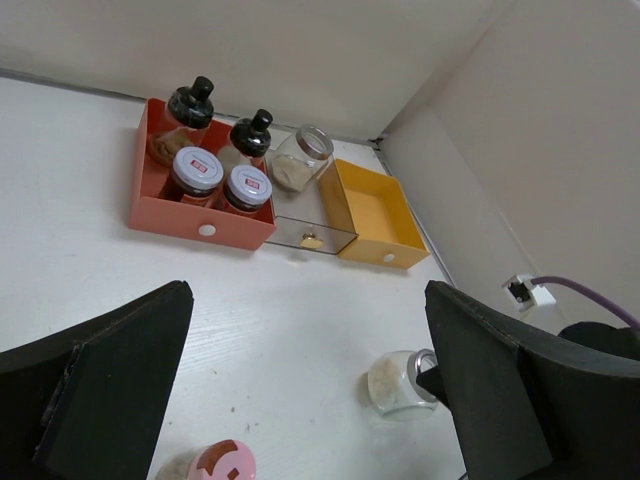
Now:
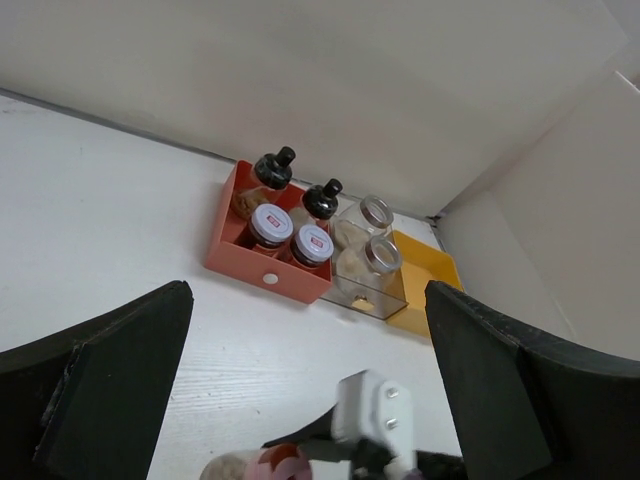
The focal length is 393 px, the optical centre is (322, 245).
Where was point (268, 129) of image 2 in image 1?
[178, 57]
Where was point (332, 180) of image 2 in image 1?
[260, 111]
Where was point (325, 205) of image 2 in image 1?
[256, 141]
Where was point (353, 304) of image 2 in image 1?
[301, 244]
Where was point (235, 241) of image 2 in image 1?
[159, 194]
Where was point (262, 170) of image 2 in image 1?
[177, 108]
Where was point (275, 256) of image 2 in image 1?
[208, 205]
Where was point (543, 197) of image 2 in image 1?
[483, 107]
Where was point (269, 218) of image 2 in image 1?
[194, 163]
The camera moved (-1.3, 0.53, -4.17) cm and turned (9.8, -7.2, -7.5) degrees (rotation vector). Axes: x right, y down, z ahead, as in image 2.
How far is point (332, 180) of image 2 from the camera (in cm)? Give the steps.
Same point in image 1: (260, 111)
Lens distortion: small
Corrected for the turn = (260, 111) rotated by (-9.8, 7.2, 7.5) degrees = (324, 180)
Shift in x = 324 - 332 = -8 px, too small to triangulate
Depth by eye ≈ 61.6 cm
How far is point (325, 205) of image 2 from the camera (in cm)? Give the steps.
Same point in image 1: (256, 141)
Lens distortion: small
Corrected for the turn = (256, 141) rotated by (-9.8, 7.2, 7.5) degrees = (316, 207)
Shift in x = 316 - 325 = -9 px, too small to triangulate
Depth by eye ≈ 62.5 cm
